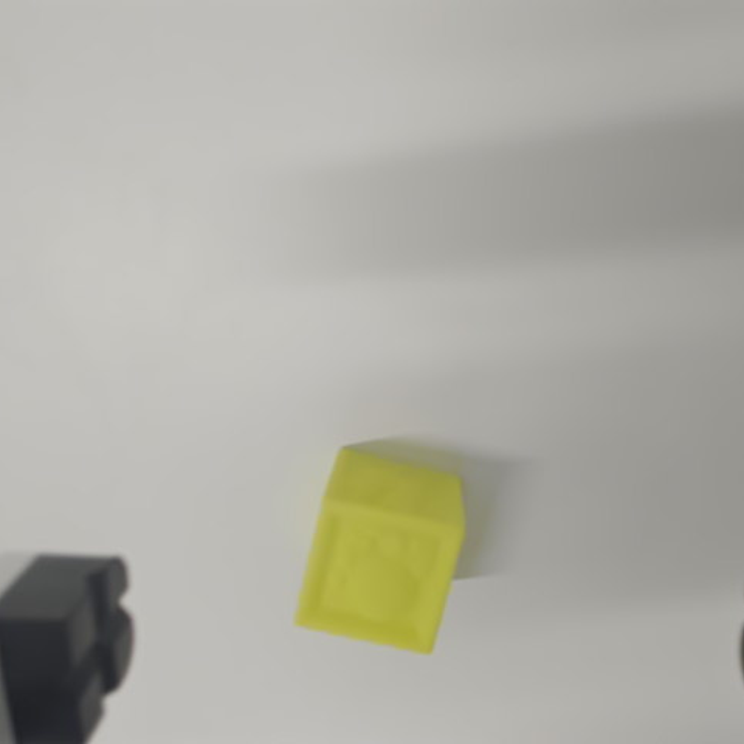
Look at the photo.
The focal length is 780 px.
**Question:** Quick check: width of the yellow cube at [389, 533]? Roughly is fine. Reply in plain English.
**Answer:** Probably around 0.05 meters.

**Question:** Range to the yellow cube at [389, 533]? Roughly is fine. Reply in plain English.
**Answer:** I'd estimate 0.29 meters.

